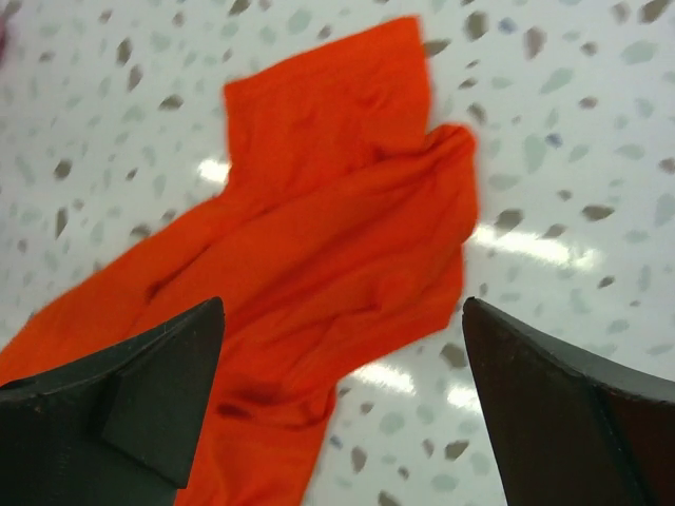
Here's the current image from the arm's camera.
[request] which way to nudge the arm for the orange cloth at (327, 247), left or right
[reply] Left.
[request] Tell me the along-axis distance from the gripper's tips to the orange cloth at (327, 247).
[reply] 11.4 centimetres.
